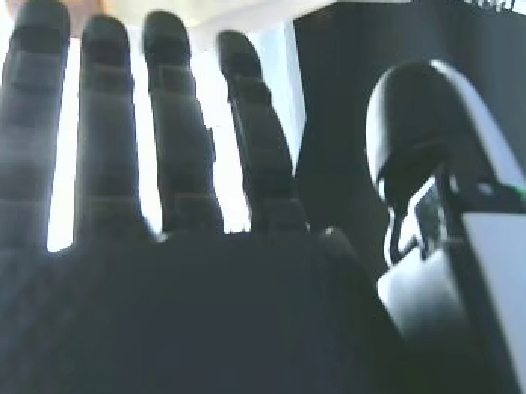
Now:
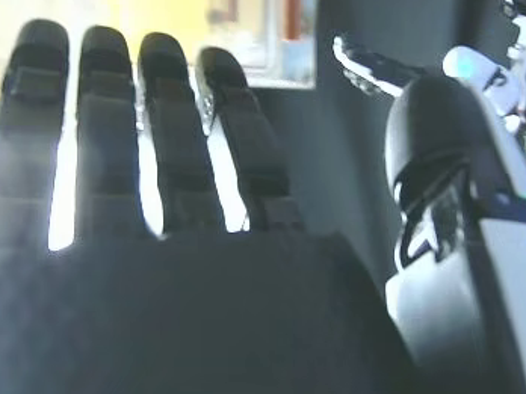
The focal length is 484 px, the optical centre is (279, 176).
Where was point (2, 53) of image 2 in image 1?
out of view
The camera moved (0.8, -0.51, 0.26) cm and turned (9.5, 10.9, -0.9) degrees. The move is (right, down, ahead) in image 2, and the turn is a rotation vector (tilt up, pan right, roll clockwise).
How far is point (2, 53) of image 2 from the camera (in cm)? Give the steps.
Match in image 1: out of view, so can't triangulate
Estimated depth ~ 19.3 cm
